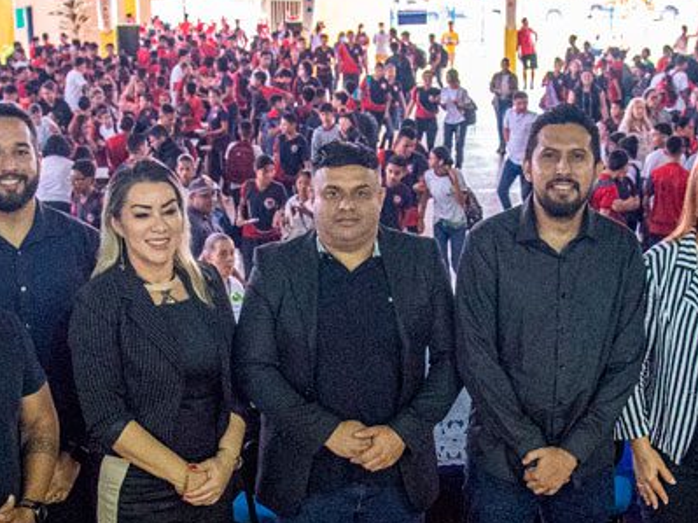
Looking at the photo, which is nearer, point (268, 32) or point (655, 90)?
point (655, 90)

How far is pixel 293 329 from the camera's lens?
9.92 ft

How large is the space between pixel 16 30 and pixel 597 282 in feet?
102

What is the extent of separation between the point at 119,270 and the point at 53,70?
16.4 metres

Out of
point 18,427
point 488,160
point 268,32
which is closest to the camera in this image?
point 18,427

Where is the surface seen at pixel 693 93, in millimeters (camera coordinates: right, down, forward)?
(4189, -2029, 14777)

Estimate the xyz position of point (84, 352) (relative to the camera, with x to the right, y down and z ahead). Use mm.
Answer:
(-626, 219, 2915)

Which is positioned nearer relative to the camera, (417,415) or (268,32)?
(417,415)

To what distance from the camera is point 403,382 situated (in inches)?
120

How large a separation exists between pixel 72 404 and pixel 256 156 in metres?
6.21

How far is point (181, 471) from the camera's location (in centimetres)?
291

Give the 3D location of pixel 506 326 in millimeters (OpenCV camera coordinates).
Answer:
(397, 164, 3041)

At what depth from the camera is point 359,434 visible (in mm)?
2956

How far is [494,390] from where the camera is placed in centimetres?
300

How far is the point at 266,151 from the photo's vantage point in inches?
434

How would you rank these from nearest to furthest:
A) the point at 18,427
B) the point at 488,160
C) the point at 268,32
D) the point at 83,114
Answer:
the point at 18,427 < the point at 83,114 < the point at 488,160 < the point at 268,32

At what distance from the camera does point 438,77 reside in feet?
66.8

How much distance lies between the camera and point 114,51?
2367 centimetres

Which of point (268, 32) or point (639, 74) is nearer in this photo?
point (639, 74)

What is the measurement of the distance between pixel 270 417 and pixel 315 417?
123 millimetres

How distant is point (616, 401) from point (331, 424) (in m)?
0.72

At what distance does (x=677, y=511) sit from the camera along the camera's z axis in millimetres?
3010

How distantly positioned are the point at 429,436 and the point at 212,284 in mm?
673
